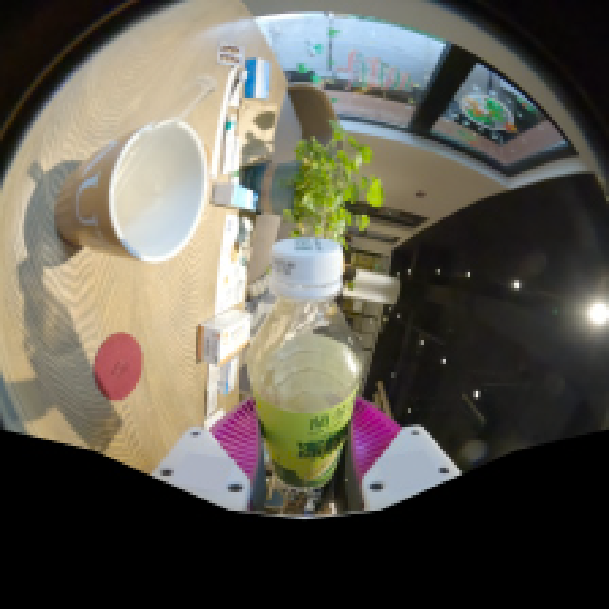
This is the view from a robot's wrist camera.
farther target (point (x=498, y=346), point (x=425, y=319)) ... Point (x=425, y=319)
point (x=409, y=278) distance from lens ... 16.3 ft
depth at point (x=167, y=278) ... 1.0 ft
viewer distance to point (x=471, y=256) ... 9.1 ft
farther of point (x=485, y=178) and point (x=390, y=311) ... Point (x=390, y=311)
